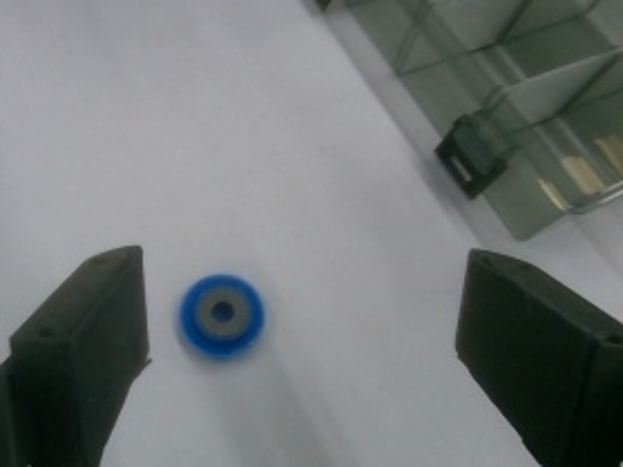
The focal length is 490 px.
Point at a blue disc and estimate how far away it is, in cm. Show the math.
Pixel: (222, 309)
Edges: (181, 316), (262, 316)
Size in the image = 262 − 181 = 81 px
Actual size ≈ 2.7 cm
Depth = focal length × actual size / size in the image = 490 × 2.7 / 81 = 16.3 cm
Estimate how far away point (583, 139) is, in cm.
22.3
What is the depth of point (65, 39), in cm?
21.6
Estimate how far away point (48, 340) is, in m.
0.064
